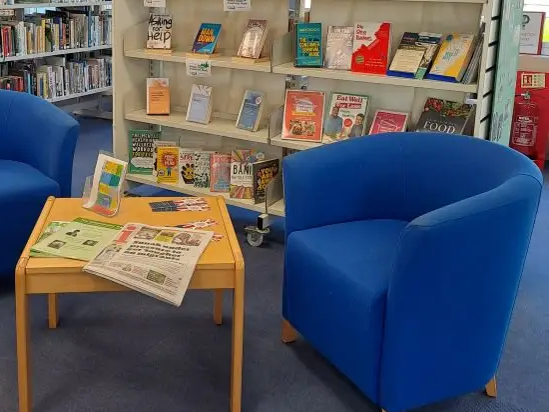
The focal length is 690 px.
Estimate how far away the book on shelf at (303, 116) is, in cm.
358.0
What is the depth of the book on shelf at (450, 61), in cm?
311.1
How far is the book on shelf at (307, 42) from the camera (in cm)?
348.8
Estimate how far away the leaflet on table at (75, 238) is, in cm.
235.0
